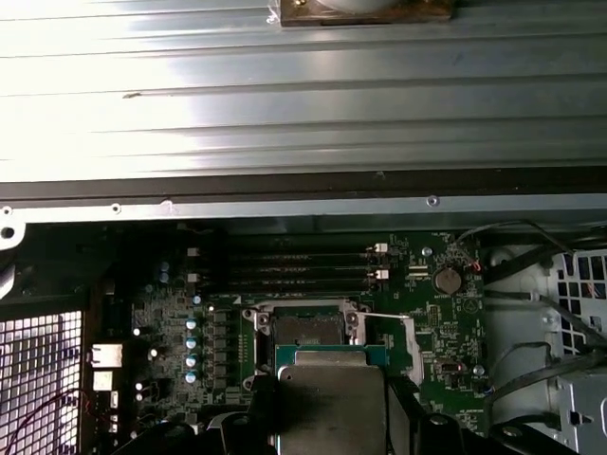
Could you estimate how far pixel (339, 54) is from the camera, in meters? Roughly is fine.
About 0.35 meters from the camera.
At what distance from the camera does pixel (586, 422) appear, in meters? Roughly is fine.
I'd say 0.21 meters.
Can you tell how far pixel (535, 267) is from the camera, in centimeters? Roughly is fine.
32 centimeters from the camera.
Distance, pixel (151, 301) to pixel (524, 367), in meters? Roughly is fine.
I'd say 0.31 meters.
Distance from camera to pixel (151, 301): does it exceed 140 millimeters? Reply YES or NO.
YES
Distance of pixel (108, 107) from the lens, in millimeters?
Around 350 millimeters.
